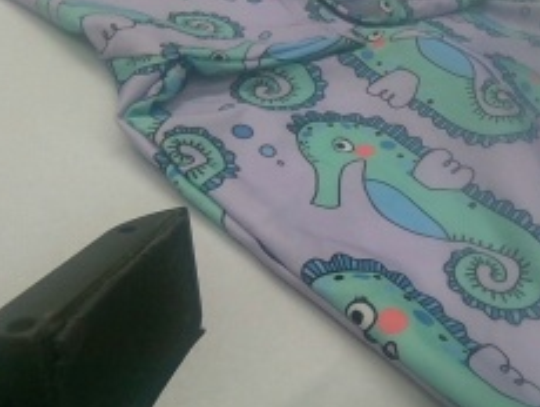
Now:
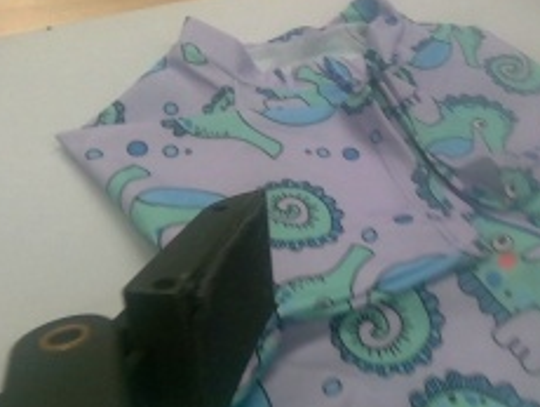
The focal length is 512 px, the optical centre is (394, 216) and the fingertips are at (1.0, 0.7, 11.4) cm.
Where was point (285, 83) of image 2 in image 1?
out of view
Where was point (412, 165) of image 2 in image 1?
[304, 0]
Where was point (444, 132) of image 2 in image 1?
out of view
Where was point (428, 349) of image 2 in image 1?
[312, 100]
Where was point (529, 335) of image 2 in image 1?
[395, 85]
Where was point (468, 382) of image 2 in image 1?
[345, 117]
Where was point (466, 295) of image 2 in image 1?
[344, 66]
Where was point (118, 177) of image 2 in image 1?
out of view
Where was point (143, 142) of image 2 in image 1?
out of view
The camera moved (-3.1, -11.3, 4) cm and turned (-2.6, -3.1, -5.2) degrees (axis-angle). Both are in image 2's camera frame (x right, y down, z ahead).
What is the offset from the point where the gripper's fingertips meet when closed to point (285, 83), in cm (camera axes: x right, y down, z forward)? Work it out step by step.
Match in image 1: out of view, so can't triangulate
Depth ≈ 27.2 cm
Right of the camera = (x − centre x) × depth / focal length = (285 − 394) × 27.2 / 512 = -5.8 cm
Down from the camera = (y − centre y) × depth / focal length = (83 − 216) × 27.2 / 512 = -7.1 cm
Offset = (right, down, depth) − fingertips = (-5.8, -7.1, 27.2) − (1.0, 0.7, 11.4) = (-6.8, -7.8, 15.8) cm
Is that point where the fingertips would close? no
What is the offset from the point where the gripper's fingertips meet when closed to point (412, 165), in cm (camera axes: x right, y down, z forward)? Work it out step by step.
Match in image 1: (304, 0)
Lens distortion: small
Corrected for the turn = (304, 0) rotated by (2.6, 3.1, 5.2) degrees = (352, -32)
Parallax in y = -32 − 165 = -197 px
Pixels from centre = -32 − 216 = -248 px
Depth = (focal length × move down − pixels from centre × move ahead) / parallax = (512 × (-11.3) − (-248) × 4) / (-197) = (-5785.6 − (-992)) / (-197) = -4793.6 / (-197) = 24.3 cm
Right of the camera = (x − centre x) × depth / focal length = (412 − 394) × 24.3 / 512 = 0.9 cm
Down from the camera = (y − centre y) × depth / focal length = (165 − 216) × 24.3 / 512 = -2.4 cm
Offset = (right, down, depth) − fingertips = (0.9, -2.4, 24.3) − (1.0, 0.7, 11.4) = (-0.1, -3.1, 12.9) cm
Is that point where the fingertips would close? no
